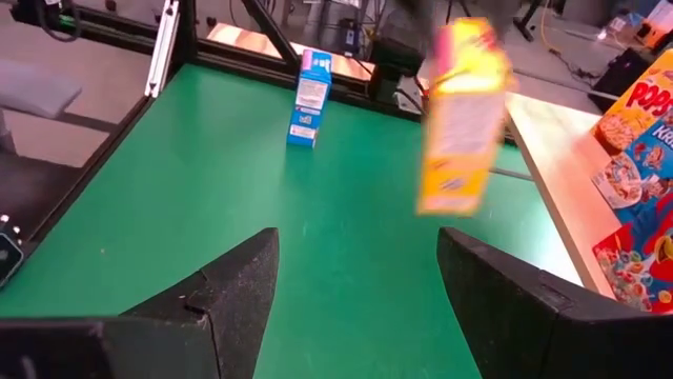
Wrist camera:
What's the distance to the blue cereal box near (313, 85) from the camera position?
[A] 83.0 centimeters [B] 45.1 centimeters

[B]

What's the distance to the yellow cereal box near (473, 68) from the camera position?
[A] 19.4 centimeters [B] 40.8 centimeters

[A]

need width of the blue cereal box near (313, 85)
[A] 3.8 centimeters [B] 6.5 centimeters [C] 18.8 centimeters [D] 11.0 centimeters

[A]

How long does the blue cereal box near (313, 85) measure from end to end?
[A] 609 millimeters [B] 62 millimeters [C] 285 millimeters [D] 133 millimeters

[D]

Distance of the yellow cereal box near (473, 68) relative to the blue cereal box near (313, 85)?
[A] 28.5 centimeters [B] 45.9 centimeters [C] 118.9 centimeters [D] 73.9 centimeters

[A]

